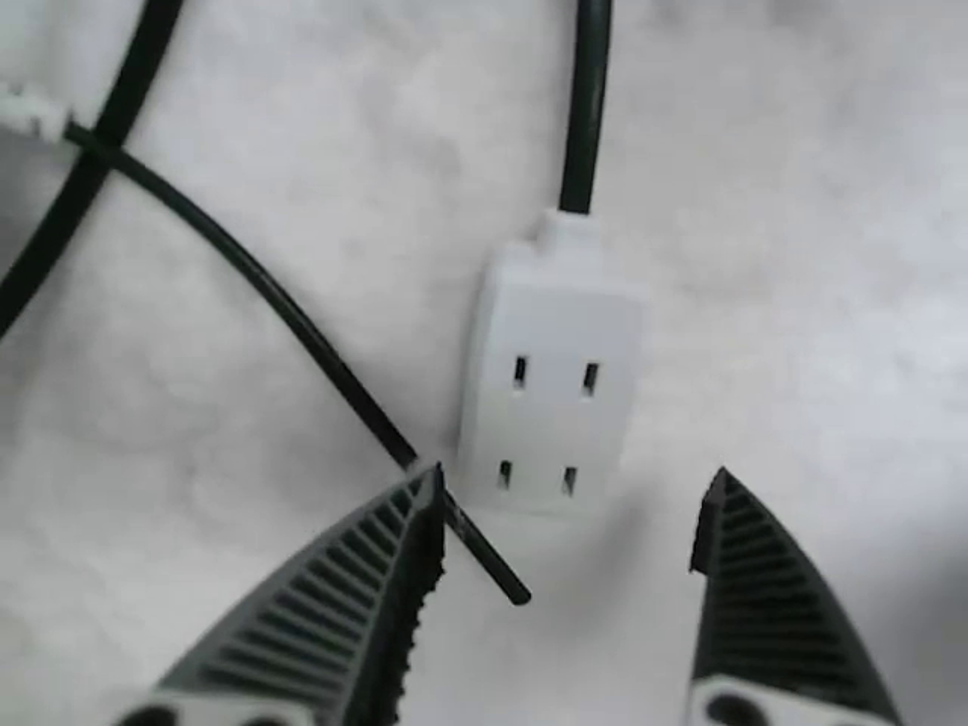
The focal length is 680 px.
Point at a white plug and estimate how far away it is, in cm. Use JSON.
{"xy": [555, 339], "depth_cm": 12.9}
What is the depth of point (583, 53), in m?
0.110
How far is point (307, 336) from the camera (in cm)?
13.5
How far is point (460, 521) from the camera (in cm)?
15.7
